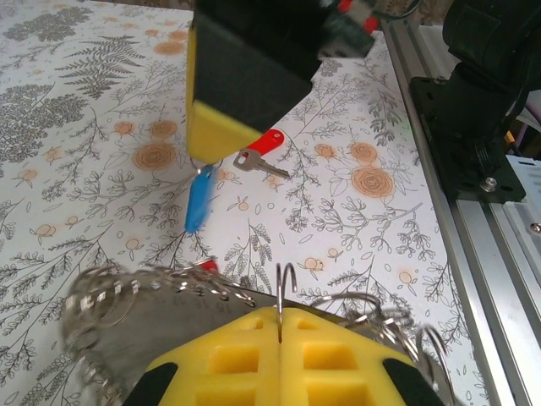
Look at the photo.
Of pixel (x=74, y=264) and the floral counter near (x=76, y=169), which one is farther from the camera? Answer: The floral counter near (x=76, y=169).
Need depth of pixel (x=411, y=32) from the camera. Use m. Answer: Approximately 0.527 m.
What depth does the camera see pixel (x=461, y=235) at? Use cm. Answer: Approximately 26.9 cm.
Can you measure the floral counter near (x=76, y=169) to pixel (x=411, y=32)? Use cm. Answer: Approximately 52.4 cm.
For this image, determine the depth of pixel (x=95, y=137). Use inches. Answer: Approximately 12.5 in.
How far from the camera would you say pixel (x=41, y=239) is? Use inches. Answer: Approximately 9.5 in.
